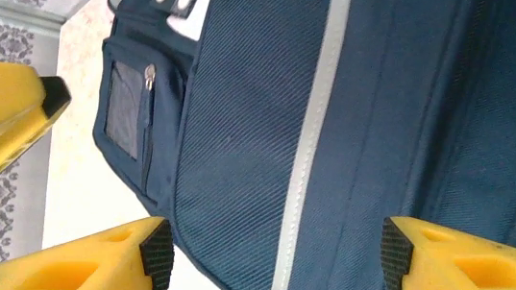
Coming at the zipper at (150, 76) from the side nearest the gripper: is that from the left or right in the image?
Right.
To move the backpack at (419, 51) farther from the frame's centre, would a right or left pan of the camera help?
Left.
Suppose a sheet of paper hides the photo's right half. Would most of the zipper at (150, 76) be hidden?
No.
